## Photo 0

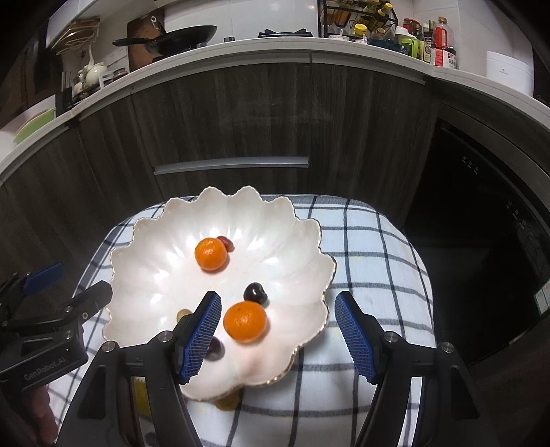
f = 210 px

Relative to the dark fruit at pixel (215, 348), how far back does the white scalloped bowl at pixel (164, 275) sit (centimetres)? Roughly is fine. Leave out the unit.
9
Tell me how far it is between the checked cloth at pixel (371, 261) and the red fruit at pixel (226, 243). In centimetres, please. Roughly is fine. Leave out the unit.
21
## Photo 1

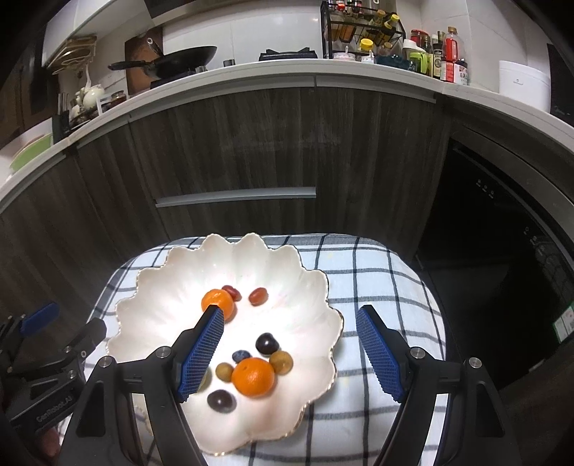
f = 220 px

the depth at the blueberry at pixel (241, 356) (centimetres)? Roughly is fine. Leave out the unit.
23
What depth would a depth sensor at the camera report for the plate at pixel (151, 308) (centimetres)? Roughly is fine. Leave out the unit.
27
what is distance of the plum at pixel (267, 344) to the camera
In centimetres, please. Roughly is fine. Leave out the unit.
23
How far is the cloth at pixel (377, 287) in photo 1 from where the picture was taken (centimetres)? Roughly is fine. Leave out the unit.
31
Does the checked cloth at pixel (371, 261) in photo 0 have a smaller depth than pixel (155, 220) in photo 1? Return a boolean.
True
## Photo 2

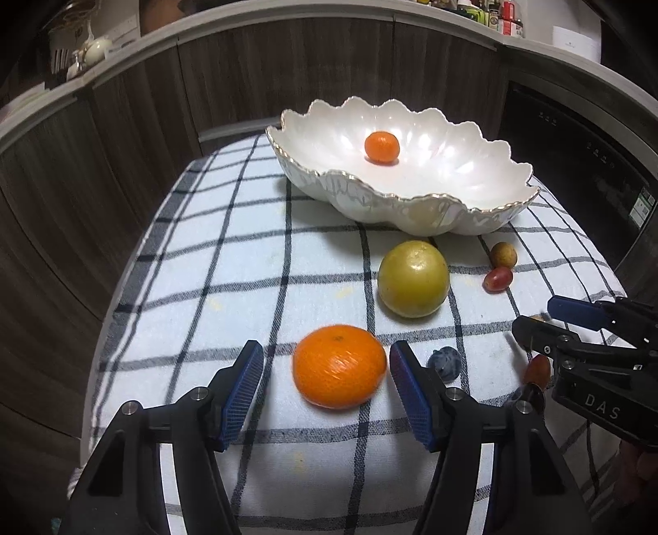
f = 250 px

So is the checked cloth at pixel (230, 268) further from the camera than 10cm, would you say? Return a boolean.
True
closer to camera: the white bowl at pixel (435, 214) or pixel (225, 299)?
white bowl at pixel (435, 214)
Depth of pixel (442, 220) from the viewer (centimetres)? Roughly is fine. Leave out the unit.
15
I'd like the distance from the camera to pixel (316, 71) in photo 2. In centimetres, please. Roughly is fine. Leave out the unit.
51
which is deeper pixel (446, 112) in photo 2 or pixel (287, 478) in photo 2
pixel (446, 112) in photo 2
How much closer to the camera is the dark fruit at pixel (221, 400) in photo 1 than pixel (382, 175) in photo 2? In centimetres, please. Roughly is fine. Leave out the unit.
8
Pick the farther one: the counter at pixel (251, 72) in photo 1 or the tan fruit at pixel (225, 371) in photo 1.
counter
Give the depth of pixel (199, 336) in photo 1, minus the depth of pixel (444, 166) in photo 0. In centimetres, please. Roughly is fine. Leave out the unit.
-36
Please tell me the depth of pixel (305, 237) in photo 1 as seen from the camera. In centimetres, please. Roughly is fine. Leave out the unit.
41
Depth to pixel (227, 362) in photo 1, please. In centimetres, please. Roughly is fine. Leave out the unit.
22
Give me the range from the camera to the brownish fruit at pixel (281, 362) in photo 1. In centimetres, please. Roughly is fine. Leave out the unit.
22
